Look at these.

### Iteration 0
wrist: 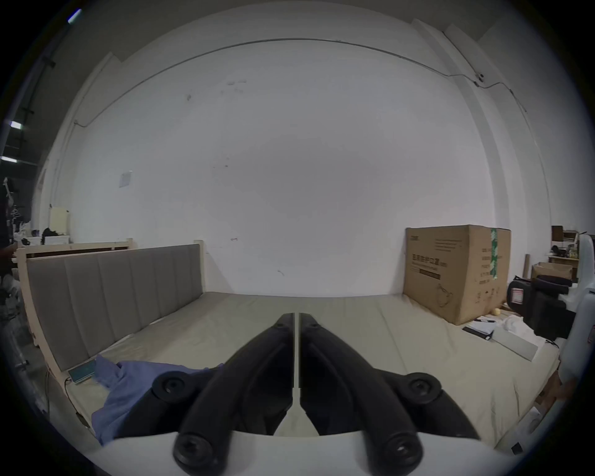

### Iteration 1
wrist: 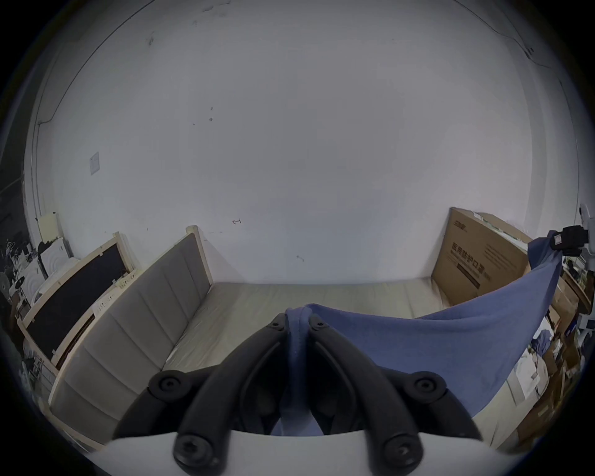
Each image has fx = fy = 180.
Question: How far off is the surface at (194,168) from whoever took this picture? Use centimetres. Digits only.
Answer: 76.8

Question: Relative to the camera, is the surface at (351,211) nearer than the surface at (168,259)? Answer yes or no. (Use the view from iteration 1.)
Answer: No.

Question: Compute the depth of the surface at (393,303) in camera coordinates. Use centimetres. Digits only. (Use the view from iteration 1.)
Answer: 81.4

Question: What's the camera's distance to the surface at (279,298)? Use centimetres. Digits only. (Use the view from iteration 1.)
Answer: 91.3

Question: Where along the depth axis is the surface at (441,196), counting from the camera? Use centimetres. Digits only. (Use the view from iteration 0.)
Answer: 115.0

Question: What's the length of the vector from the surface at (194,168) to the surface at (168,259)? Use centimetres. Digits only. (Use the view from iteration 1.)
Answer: 47.4

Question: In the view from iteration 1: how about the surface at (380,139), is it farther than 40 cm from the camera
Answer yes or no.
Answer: Yes.

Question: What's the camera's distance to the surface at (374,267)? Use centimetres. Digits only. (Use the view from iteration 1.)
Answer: 97.2

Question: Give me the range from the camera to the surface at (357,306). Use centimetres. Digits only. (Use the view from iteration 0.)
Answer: 96.7

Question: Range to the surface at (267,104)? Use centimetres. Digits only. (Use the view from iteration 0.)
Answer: 115.3

